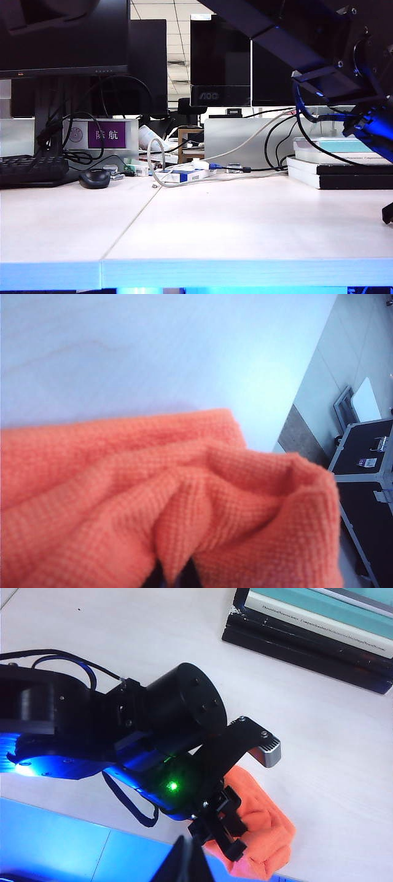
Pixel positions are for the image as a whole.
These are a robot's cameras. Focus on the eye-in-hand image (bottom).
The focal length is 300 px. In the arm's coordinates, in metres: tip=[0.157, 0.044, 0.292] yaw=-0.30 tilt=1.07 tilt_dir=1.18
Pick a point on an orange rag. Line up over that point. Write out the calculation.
Orange rag: at (265, 828)
Spot straight below the gripper: (164, 875)
Gap right in the picture ≈ 0.105 m
Gap up in the picture ≈ 0.048 m
Picture right, in the arm's axes = (cos(yaw), sin(yaw)) = (cos(-0.30), sin(-0.30)) = (0.955, -0.296)
Picture up, in the arm's axes = (-sin(yaw), cos(yaw)) = (0.296, 0.955)
Move = gap right * picture right + gap up * picture up = 0.105 * (0.955, -0.296) + 0.048 * (0.296, 0.955) = (0.114, 0.015) m
New position = tip + move = (0.157, 0.044) + (0.114, 0.015) = (0.271, 0.059) m
Length of the move = sqrt(0.114^2 + 0.015^2) = 0.115 m
Lined up already (within 0.02 m)? 0.115 >= 0.02, so no
